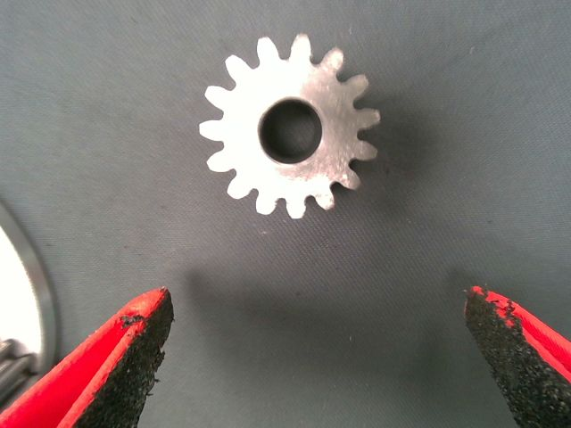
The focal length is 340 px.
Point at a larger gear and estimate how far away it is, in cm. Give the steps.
Position in the image: (280, 80)
Endpoints: (251, 190), (335, 48)
Size in pixels = √((335 - 251)² + (190 - 48)²) = 165 px
True size ≈ 3.9 cm
Depth = focal length × true size / size in pixels = 340 × 3.9 / 165 = 8.0 cm
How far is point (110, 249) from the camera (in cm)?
11.7
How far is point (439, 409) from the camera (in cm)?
13.6
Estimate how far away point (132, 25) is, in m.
0.099
